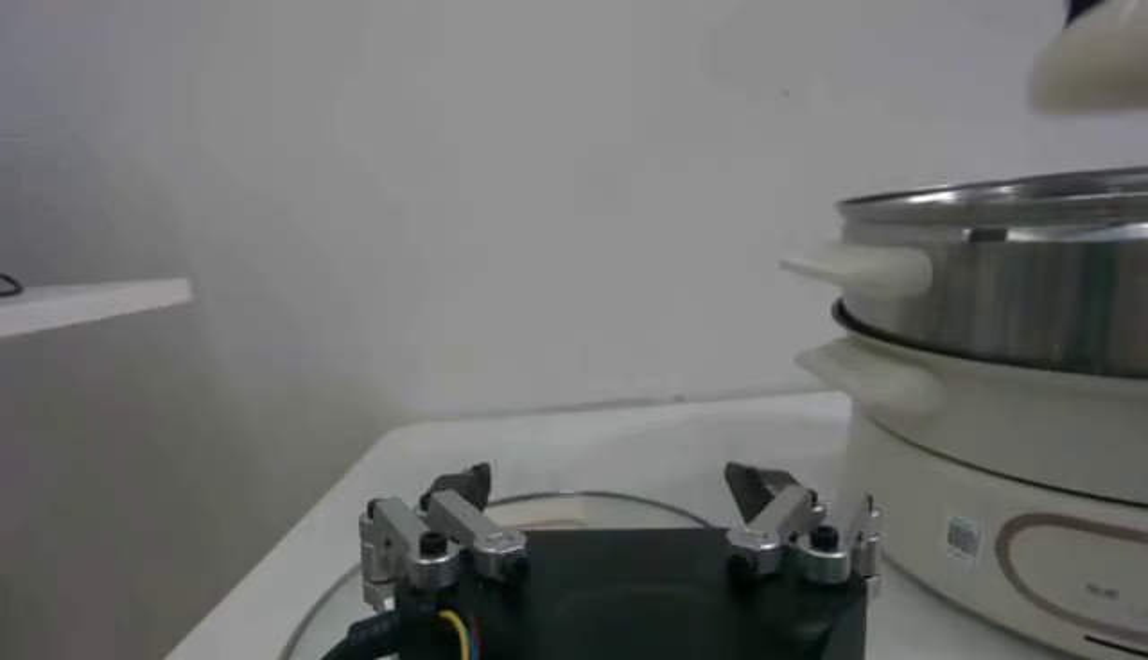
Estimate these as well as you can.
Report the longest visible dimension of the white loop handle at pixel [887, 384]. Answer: approximately 8.4 centimeters
